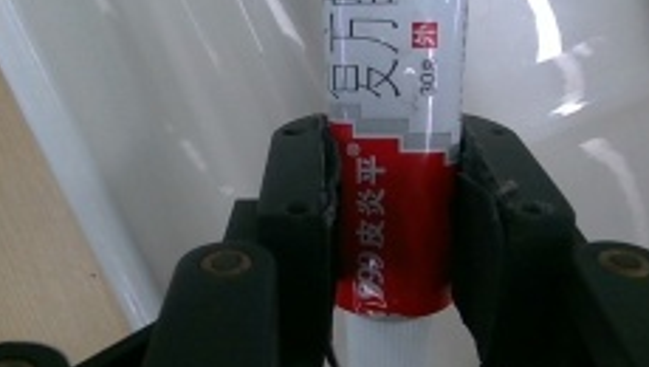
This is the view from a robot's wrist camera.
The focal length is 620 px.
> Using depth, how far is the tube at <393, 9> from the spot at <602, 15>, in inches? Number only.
6.0
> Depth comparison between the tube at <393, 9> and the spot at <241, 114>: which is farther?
spot at <241, 114>
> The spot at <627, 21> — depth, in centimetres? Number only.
20.2
